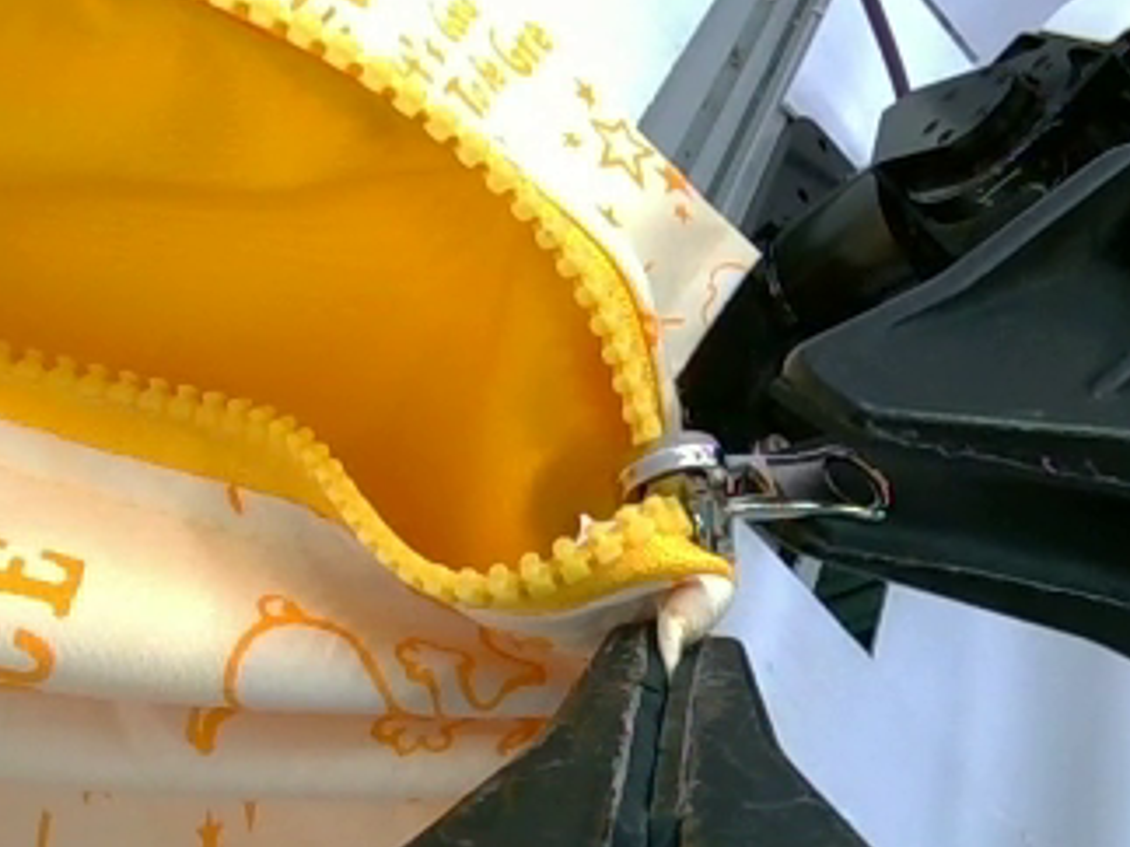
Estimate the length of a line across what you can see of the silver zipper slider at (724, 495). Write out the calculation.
Physical span ~ 2.9 cm
Opposite edges: (623, 487), (887, 510)
Apparent span = sqrt((887 - 623)**2 + (510 - 487)**2) = 265 px
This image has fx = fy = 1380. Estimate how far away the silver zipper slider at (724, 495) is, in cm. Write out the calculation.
Distance = focal length * physical span / apparent span = 1380 * 2.9 / 265 = 15.1 cm
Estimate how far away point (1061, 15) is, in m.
0.418
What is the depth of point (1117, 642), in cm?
16.6
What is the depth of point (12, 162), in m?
0.151
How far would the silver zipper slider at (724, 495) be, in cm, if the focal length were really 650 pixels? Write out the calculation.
Distance = focal length * physical span / apparent span = 650 * 2.9 / 265 = 7.1 cm
